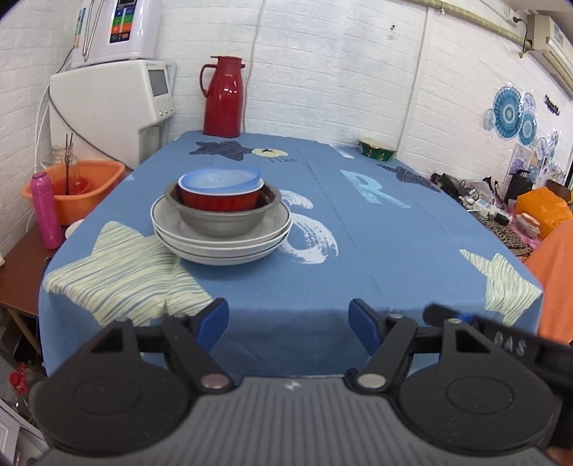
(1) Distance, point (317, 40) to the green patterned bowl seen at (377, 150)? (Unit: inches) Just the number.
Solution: 19.0
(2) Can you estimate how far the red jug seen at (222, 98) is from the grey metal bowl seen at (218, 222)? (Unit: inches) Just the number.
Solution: 27.7
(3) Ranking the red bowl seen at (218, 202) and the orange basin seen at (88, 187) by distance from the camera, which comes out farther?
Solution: orange basin
